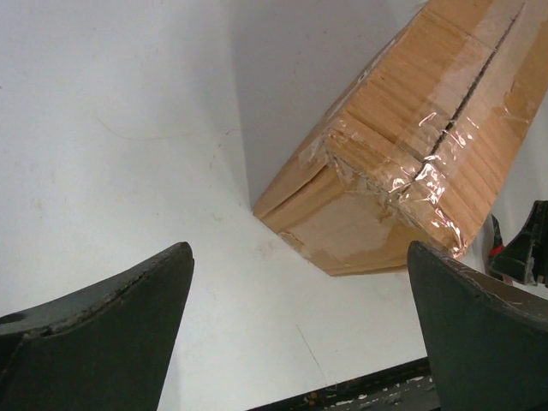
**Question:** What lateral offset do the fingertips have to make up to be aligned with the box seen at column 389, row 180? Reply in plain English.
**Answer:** Approximately 6 cm to the right.

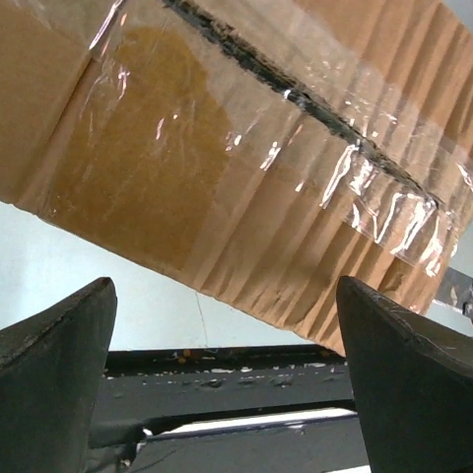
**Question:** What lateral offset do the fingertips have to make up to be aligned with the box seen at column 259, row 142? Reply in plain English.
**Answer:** Approximately 1 cm to the right.

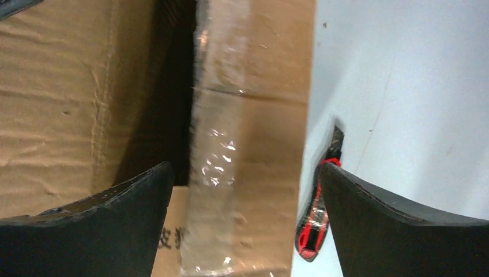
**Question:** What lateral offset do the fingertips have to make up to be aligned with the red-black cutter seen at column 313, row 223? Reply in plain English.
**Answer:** Approximately 9 cm to the right.

